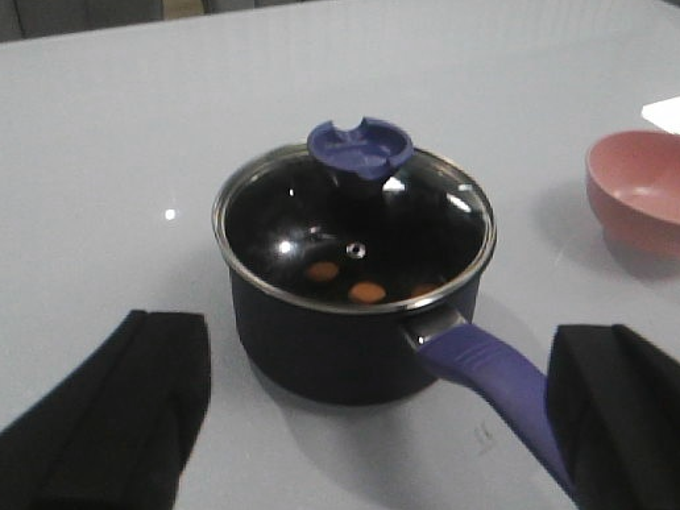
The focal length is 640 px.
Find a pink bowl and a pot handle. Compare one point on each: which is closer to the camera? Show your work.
Pink bowl: at (667, 194), depth ~ 55.4 cm
Pot handle: at (463, 355), depth ~ 31.2 cm
Depths: 31.2 < 55.4
Answer: pot handle
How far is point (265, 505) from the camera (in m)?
0.34
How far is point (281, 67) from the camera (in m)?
0.76
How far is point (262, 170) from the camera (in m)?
0.43
